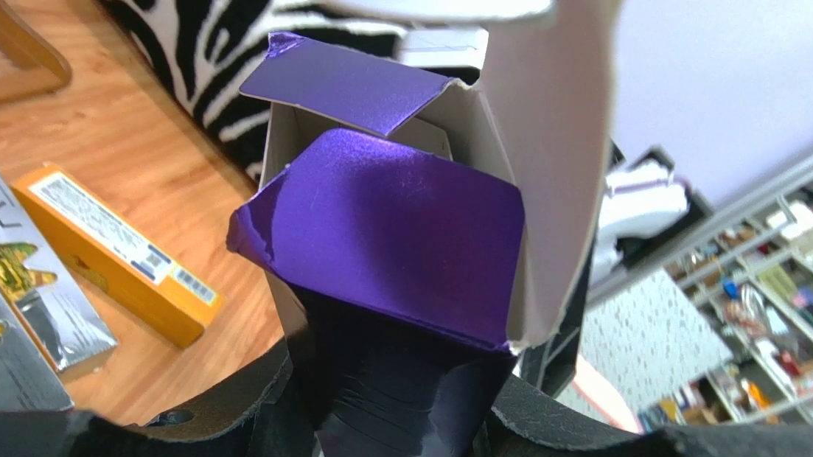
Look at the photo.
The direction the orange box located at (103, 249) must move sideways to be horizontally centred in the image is right.
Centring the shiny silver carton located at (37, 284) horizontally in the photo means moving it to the right.
